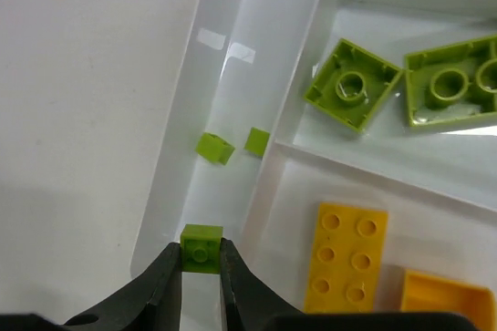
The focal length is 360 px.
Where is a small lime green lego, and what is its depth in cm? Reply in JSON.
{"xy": [199, 240], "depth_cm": 13.9}
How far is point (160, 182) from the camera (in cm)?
24.6
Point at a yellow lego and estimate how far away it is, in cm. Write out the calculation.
Position in the image: (349, 236)
Endpoints: (312, 256), (379, 266)
Apparent size = sqrt((379 - 312)^2 + (266 - 256)^2) = 68 px
Physical size ≈ 3.1 cm
Distance from the camera = focal length * physical size / apparent size = 360 * 3.1 / 68 = 16.4 cm
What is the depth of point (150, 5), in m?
0.241
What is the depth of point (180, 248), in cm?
13.5
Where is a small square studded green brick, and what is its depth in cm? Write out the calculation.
Position in the image: (258, 139)
Endpoints: (252, 153), (261, 130)
Apparent size = sqrt((261 - 252)^2 + (153 - 130)^2) = 25 px
Physical size ≈ 1.3 cm
Distance from the camera = focal length * physical size / apparent size = 360 * 1.3 / 25 = 18.7 cm
